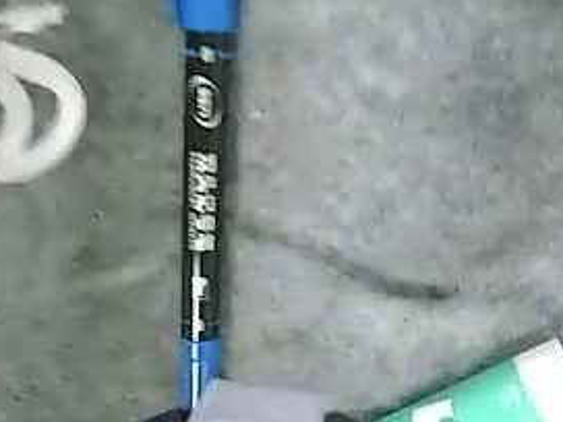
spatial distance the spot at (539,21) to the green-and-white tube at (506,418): 95 mm
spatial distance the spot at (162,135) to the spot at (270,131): 27 mm
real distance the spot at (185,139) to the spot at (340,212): 42 mm
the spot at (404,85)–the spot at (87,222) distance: 87 mm
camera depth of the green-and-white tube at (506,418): 226 mm
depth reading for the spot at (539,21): 217 mm
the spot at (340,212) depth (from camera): 232 mm
